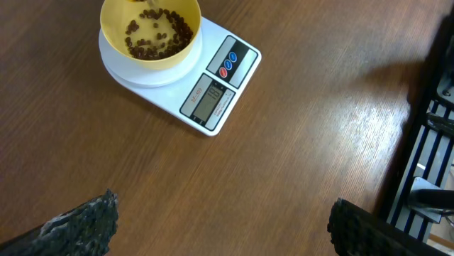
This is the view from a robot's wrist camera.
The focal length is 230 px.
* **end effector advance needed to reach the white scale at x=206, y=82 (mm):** 256
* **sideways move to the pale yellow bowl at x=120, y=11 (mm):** 139 to the left
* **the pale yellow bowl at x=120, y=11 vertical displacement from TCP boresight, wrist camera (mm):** 78 up
